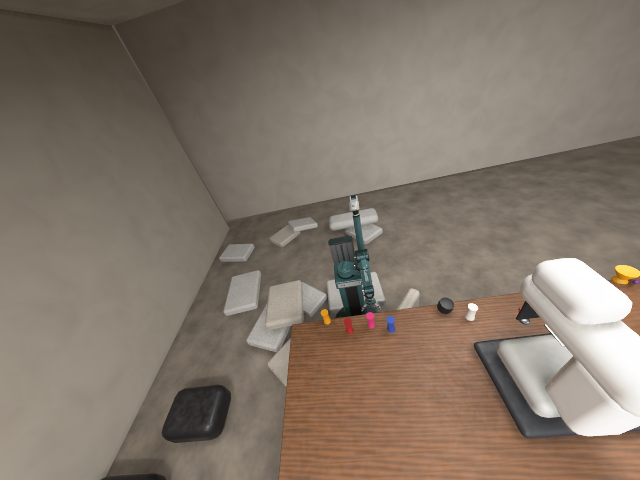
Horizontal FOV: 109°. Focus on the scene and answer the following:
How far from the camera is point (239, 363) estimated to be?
2.666 meters

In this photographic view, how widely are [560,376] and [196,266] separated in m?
4.229

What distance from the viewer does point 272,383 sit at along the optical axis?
241.6cm

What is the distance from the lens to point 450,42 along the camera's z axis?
3513 mm

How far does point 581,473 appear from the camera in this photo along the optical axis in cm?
106.3

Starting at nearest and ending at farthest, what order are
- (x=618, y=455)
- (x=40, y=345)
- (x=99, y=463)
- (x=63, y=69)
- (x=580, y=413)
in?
(x=580, y=413)
(x=618, y=455)
(x=40, y=345)
(x=99, y=463)
(x=63, y=69)

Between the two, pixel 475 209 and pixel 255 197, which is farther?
pixel 255 197

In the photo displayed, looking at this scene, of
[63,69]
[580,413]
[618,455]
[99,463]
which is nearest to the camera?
[580,413]

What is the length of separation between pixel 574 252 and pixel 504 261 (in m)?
0.778

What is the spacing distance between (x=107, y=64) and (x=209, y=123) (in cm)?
143.7

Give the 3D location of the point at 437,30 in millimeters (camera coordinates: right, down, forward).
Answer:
(1750, -3121, 3425)

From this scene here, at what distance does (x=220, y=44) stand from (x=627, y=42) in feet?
20.503

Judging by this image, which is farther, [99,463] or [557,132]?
[557,132]

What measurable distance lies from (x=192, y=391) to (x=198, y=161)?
13.164ft

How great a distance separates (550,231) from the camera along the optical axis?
3.133 metres

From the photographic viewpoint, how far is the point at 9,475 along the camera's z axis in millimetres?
1583

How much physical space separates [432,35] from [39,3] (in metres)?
4.540

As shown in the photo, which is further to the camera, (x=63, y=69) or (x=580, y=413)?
(x=63, y=69)

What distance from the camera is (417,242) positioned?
353.0cm

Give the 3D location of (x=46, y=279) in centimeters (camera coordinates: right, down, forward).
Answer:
(-232.8, 33.6, 195.7)

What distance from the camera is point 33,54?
2.156 meters

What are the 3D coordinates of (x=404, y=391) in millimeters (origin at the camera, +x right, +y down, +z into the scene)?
(535, 958, 1455)

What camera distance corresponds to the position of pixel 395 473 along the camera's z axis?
119.2cm
